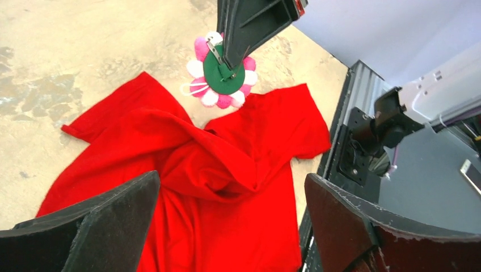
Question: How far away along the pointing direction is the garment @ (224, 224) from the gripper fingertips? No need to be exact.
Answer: In the gripper's forward direction, the gap from the tips to the garment @ (224, 224) measures 7cm.

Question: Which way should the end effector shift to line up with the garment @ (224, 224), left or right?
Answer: Measured against the claw, the garment @ (224, 224) lies left.

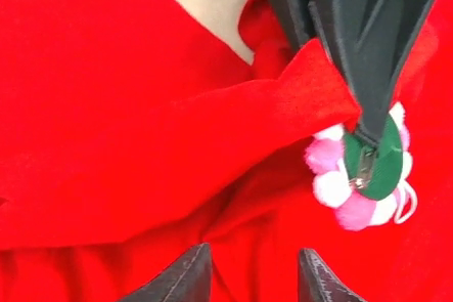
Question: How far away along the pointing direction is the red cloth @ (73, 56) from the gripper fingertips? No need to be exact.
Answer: In the gripper's forward direction, the gap from the tips to the red cloth measures 14cm.

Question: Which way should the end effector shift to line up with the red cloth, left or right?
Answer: Measured against the claw, the red cloth lies left.

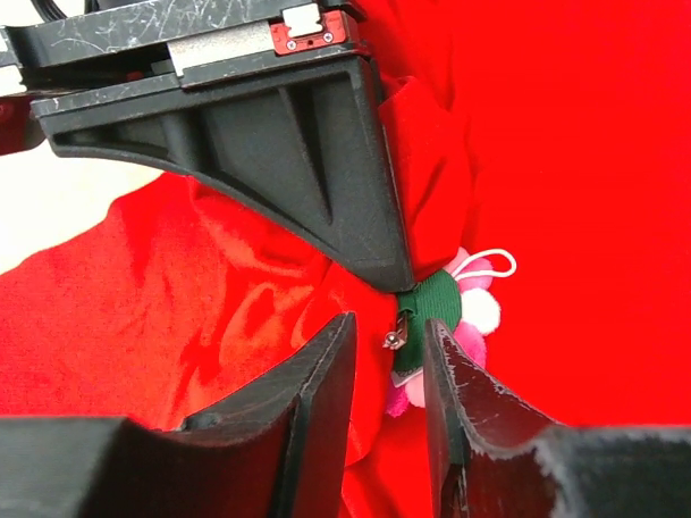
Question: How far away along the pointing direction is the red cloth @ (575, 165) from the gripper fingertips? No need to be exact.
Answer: In the gripper's forward direction, the gap from the tips to the red cloth measures 7cm.

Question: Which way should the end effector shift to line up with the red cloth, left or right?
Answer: Measured against the claw, the red cloth lies right.

